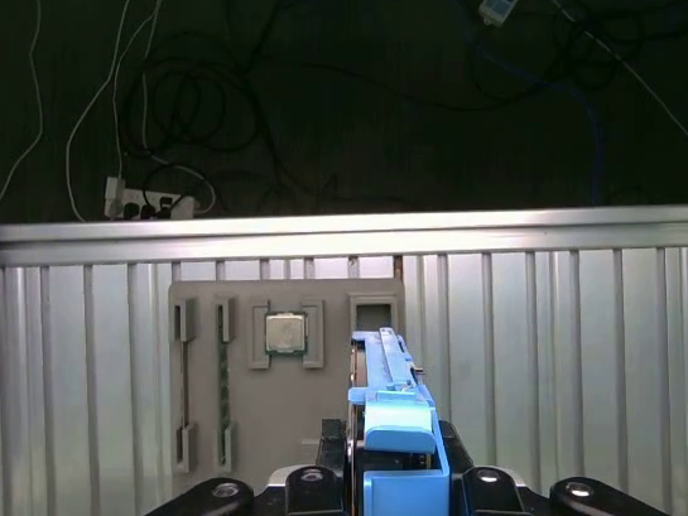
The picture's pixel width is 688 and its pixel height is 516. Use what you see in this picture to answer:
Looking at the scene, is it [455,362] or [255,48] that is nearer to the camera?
[455,362]

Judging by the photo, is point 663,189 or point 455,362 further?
point 663,189

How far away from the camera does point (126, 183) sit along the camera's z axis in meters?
1.315

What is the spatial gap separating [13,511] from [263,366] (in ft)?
0.877

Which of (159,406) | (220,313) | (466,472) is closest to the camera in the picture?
(466,472)

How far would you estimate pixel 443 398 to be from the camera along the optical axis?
1.473ft

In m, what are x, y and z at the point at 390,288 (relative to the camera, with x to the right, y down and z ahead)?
(0.041, 0.027, 0.439)

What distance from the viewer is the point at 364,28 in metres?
1.283

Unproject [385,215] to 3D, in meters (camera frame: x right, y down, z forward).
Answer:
(0.038, -0.039, 0.449)

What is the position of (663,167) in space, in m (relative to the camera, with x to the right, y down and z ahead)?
(0.843, -0.240, 1.274)

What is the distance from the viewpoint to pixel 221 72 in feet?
4.271

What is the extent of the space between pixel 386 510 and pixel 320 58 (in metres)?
1.311

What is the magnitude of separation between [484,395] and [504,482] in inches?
14.13

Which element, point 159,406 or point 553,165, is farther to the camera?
point 553,165

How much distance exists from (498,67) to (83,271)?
3.797 feet

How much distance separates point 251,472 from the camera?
17.55 inches

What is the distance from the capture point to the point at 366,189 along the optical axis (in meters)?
1.293

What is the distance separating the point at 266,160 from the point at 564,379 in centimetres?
101.0

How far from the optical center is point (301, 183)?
1.298 meters

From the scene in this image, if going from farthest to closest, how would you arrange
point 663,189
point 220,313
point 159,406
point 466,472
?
point 663,189 > point 159,406 > point 220,313 > point 466,472

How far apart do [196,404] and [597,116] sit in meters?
1.254

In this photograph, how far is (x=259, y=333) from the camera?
0.435 metres

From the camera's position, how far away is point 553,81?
1.274 metres
